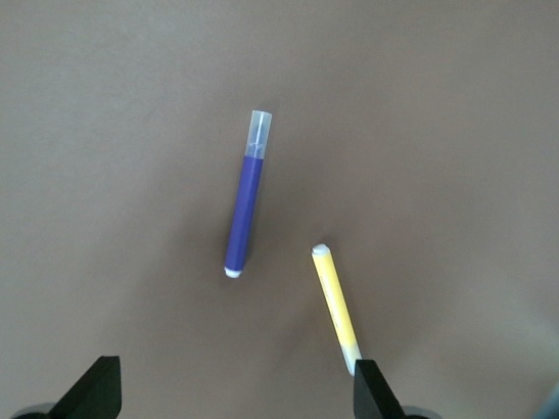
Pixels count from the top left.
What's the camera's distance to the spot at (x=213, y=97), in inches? 11.7 in
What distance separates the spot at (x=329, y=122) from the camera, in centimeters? 32.5 cm
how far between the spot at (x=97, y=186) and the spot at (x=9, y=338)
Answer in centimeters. 13.7 cm
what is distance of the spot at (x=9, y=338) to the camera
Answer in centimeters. 29.1 cm
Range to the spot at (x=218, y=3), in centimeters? 28.8 cm
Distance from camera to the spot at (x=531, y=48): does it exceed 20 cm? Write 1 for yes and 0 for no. 1
